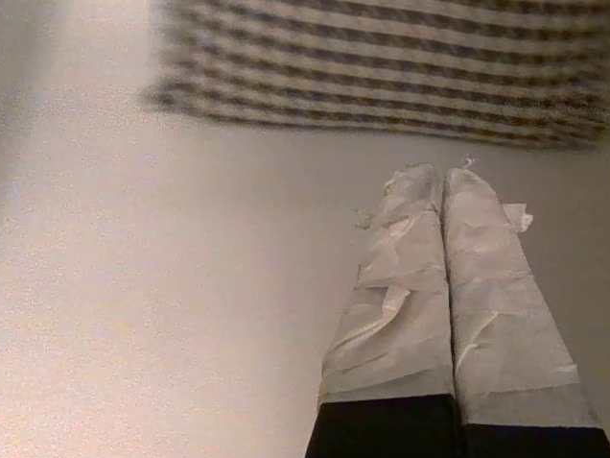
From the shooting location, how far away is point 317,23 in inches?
20.10

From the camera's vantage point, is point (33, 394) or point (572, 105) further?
point (572, 105)

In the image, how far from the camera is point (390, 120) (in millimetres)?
556

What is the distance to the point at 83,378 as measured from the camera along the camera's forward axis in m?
0.404

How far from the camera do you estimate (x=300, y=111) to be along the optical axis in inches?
21.66

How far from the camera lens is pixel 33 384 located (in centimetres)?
39.8

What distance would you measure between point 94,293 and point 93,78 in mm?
222

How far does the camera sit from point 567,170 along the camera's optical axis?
54.7 centimetres

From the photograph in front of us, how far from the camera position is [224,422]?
15.54 inches

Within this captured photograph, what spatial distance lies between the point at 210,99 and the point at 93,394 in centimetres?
26.6

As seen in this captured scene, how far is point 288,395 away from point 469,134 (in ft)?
0.961

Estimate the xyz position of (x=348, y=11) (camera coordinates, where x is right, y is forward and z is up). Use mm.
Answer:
(37, 504, 178)

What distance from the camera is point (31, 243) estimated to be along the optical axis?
0.454m

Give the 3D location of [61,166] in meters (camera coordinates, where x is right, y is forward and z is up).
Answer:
(-0.186, 0.505, 0.049)

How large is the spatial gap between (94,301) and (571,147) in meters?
0.429

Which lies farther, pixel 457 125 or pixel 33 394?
pixel 457 125
